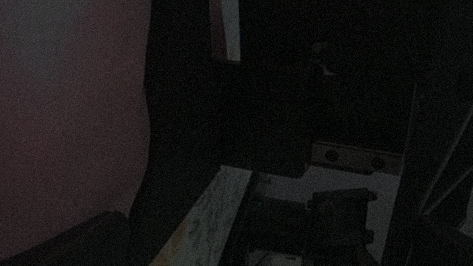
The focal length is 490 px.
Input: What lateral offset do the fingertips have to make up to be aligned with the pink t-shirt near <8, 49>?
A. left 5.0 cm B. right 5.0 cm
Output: A
